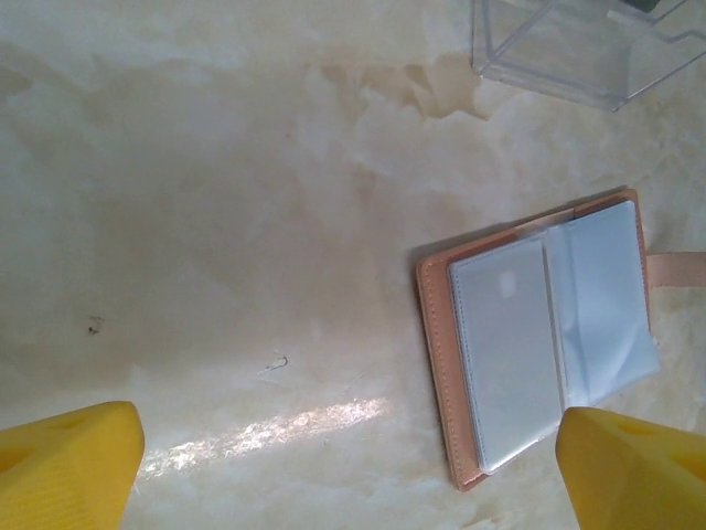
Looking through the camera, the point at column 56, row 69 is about 11.3 cm away.
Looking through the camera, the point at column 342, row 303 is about 15.8 cm away.
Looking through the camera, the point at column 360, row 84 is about 15.7 cm away.
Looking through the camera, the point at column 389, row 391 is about 17.1 cm away.
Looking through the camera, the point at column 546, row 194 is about 21.0 cm away.
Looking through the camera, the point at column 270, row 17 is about 14.0 cm away.
